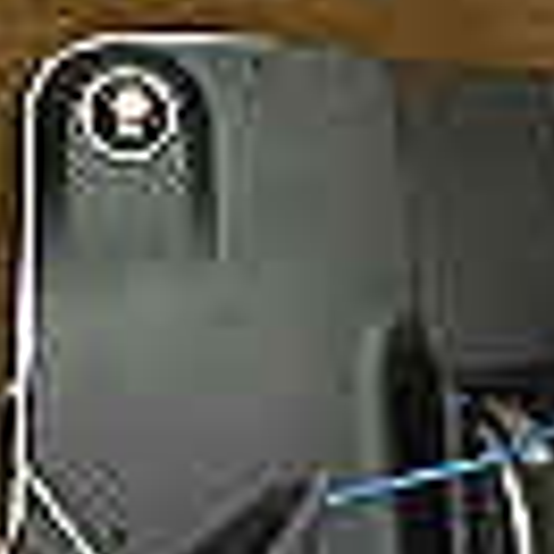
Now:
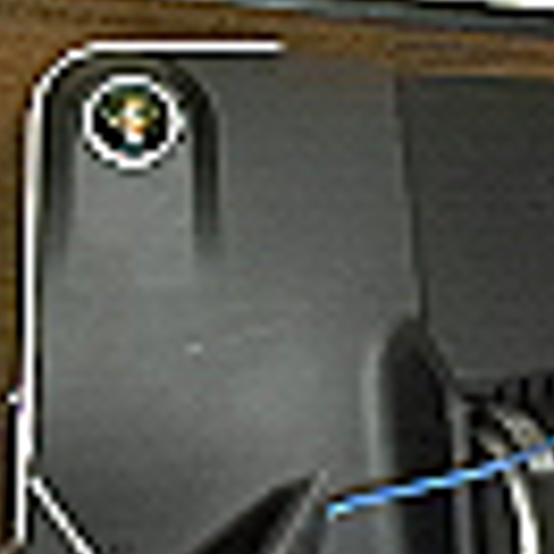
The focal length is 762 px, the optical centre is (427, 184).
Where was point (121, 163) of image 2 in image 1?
[113, 155]
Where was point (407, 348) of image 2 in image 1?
[400, 342]
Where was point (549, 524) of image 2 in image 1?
[541, 511]
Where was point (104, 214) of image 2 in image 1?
[100, 205]
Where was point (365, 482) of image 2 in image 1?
[360, 474]
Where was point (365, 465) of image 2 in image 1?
[361, 459]
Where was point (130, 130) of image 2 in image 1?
[121, 121]
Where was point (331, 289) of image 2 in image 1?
[327, 283]
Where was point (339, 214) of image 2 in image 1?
[335, 207]
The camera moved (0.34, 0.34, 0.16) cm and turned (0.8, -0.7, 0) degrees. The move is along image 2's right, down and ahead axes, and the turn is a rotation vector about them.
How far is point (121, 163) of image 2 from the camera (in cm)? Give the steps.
Match in image 1: (113, 155)
Lens distortion: small
With the camera's turn undone = (113, 155) rotated by (-0.8, 0.7, 0) degrees = (124, 166)
Parallax in x = 124 - 121 = 3 px, too small to triangulate
Depth by eye ≈ 44.3 cm
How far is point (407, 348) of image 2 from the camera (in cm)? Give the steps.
Match in image 1: (400, 342)
Lens distortion: small
With the camera's turn undone = (400, 342) rotated by (-0.8, 0.7, 0) degrees = (409, 353)
Parallax in y = 353 - 348 = 5 px, too small to triangulate
Depth by eye ≈ 47.1 cm
